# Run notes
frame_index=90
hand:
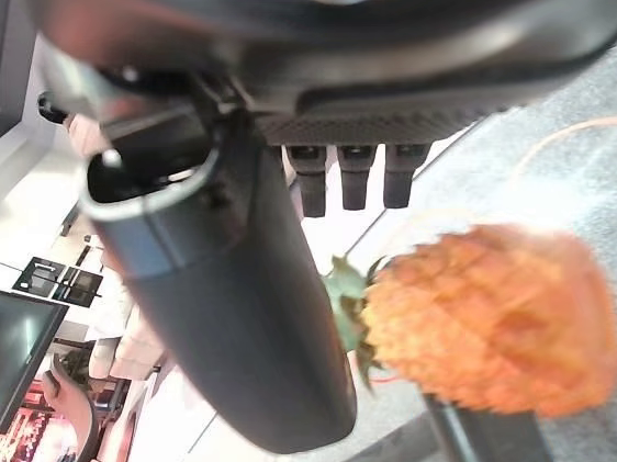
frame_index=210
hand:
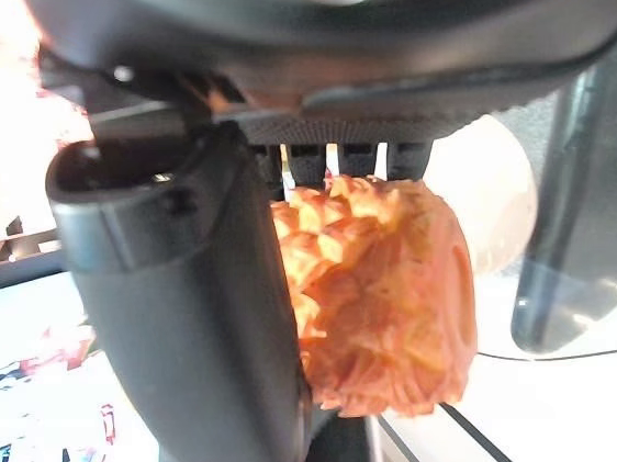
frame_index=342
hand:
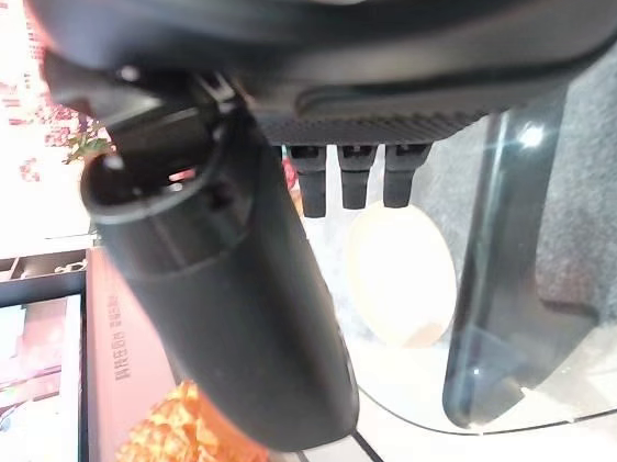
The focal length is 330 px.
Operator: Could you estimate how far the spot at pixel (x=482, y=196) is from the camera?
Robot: About 297 mm.
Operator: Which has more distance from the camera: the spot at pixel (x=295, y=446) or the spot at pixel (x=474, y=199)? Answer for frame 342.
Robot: The spot at pixel (x=474, y=199).
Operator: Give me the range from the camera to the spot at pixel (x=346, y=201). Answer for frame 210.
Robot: About 108 mm.
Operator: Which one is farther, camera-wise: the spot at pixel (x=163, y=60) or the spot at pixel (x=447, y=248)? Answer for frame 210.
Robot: The spot at pixel (x=447, y=248).
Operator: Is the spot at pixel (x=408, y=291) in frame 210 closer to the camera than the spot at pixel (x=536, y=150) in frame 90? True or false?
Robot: True.
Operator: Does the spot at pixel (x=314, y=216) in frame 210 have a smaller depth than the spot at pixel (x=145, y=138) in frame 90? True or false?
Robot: False.
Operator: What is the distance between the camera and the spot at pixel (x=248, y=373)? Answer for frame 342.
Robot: About 66 mm.
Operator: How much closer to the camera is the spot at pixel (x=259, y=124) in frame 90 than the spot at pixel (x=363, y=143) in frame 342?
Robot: 20 mm.
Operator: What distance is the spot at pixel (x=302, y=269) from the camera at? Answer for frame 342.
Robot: About 64 mm.
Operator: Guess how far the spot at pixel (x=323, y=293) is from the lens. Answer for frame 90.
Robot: About 72 mm.
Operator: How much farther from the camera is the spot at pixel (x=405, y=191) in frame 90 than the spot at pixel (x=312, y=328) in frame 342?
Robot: 79 mm.
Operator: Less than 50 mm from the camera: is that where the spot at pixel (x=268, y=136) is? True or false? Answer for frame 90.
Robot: False.
